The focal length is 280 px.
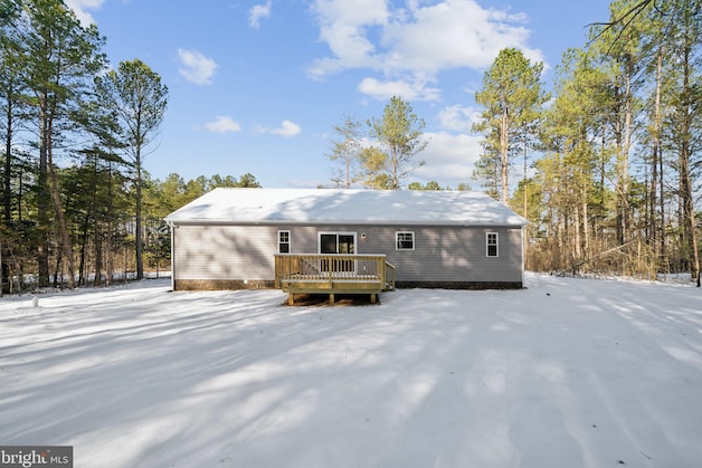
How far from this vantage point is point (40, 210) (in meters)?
11.9

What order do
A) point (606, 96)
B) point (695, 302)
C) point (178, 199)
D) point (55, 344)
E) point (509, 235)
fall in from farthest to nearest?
point (178, 199), point (606, 96), point (509, 235), point (695, 302), point (55, 344)

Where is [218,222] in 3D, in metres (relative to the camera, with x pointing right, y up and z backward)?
(-5.07, 0.42, -10.68)

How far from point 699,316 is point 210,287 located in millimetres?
14109

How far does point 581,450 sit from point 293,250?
374 inches

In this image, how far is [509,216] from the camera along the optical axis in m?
11.1

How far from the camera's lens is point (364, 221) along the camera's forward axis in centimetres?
1066

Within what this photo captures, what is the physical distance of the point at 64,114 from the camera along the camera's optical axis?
12029 mm

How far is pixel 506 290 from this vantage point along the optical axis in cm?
1044

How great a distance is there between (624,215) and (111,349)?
70.9 feet

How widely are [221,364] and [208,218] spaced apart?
25.3 feet

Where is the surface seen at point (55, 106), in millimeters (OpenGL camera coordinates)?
(-12405, 5342, -11740)

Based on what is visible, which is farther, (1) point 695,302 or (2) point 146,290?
(2) point 146,290

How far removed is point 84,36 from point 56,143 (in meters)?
4.79

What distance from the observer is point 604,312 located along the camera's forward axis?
22.9ft

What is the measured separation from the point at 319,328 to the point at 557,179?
19163mm

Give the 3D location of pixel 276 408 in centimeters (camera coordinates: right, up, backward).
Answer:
(-81, -190, -304)

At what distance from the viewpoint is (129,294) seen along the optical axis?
10.4 meters

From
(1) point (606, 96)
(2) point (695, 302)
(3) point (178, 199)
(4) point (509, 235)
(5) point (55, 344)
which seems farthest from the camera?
(3) point (178, 199)

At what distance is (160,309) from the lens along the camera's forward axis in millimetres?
7644

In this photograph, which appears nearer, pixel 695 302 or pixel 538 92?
pixel 695 302

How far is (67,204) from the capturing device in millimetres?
13640
